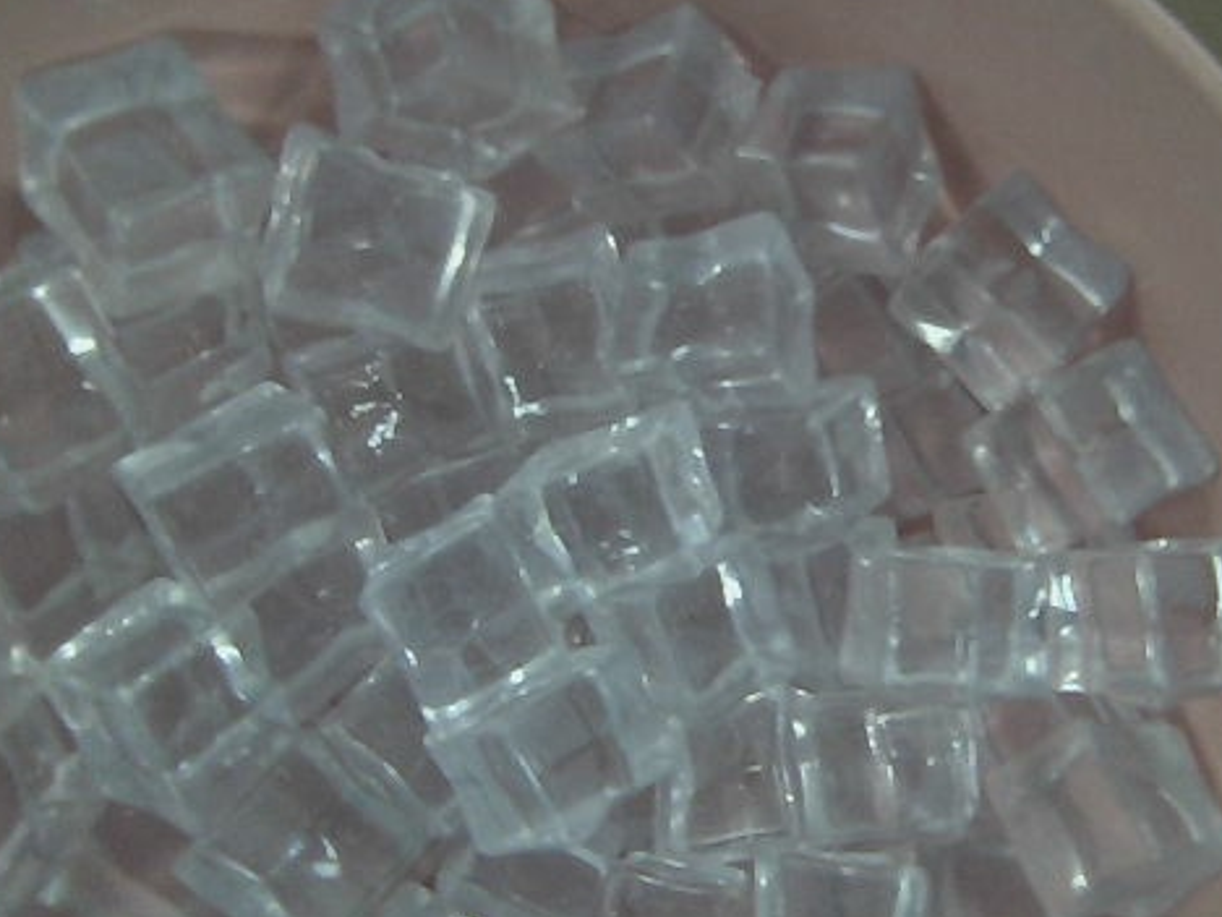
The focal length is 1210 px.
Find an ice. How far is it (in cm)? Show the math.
Pixel: (1011, 286)
Endpoints: (944, 357), (1073, 228)
Span in the image = √((1073 - 944)² + (357 - 228)²) = 182 px
Real span ≈ 2.8 cm
Depth = focal length × real span / span in the image = 1210 × 2.8 / 182 = 18.6 cm
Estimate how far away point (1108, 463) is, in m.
0.192
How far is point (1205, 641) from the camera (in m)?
0.185
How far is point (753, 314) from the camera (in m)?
0.186
